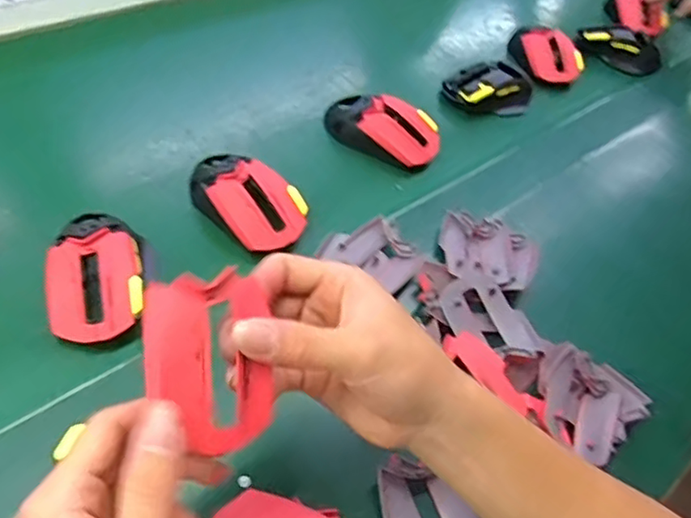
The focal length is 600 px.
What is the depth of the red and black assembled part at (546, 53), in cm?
75.2
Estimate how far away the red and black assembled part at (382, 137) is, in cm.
60.2
